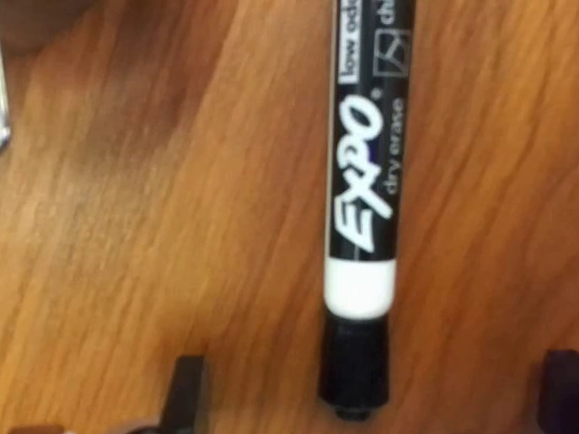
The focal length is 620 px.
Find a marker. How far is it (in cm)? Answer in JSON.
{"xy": [367, 169], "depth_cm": 13.7}
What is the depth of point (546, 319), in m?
0.163
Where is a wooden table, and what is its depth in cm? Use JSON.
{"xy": [134, 245], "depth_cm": 15.5}
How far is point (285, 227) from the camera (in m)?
0.154
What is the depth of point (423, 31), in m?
0.142
